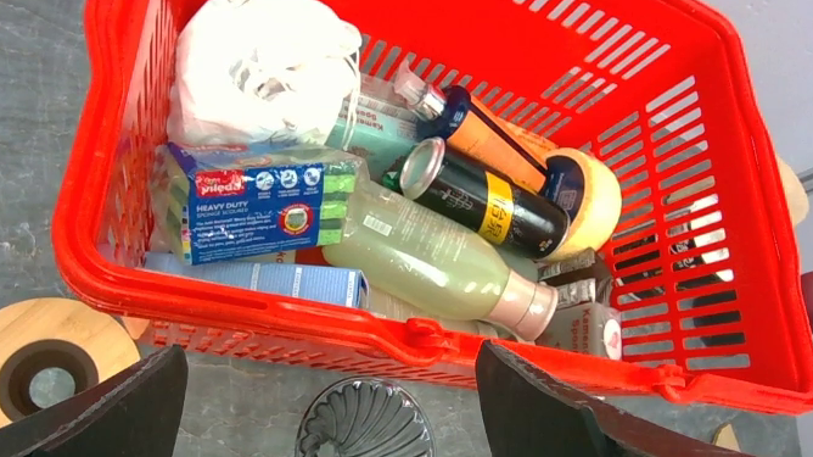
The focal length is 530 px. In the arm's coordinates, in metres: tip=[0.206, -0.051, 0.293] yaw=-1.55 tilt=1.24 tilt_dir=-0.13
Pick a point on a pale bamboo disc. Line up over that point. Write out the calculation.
Pale bamboo disc: pixel (44, 333)
Going straight down, the gripper lands at: (184, 430)
Offset right in the image ≈ -0.102 m
Offset up in the image ≈ 0.059 m
Image right, in the arm's axes = (cos(yaw), sin(yaw)) = (cos(-1.55), sin(-1.55)) = (0.021, -1.000)
Image up, in the arm's axes = (-sin(yaw), cos(yaw)) = (1.000, 0.021)
Move = offset right × image right + offset up × image up = -0.102 × (0.021, -1.000) + 0.059 × (1.000, 0.021) = (0.057, 0.103) m
New position = tip + move = (0.206, -0.051) + (0.057, 0.103) = (0.263, 0.052) m
Length of the move = √(0.057² + 0.103²) = 0.118 m
Lined up before moving (within 0.02 m)? 0.118 ≥ 0.02, so no
